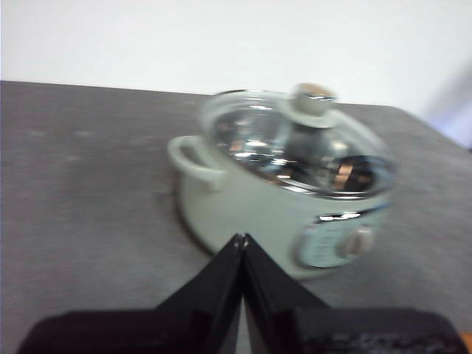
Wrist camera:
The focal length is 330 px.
In this picture, the lid is left of the gripper or right?
[a] left
[b] right
Answer: [b] right
Along the approach direction, how far is the lid past the fingertips?
[a] 27 centimeters
[b] 56 centimeters
Answer: [a] 27 centimeters
